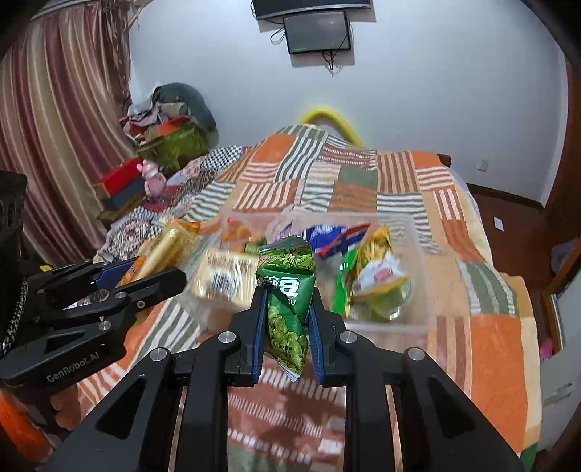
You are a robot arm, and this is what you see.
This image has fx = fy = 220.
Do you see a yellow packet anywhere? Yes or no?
yes
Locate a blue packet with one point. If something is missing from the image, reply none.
[334, 236]
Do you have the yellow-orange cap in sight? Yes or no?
no
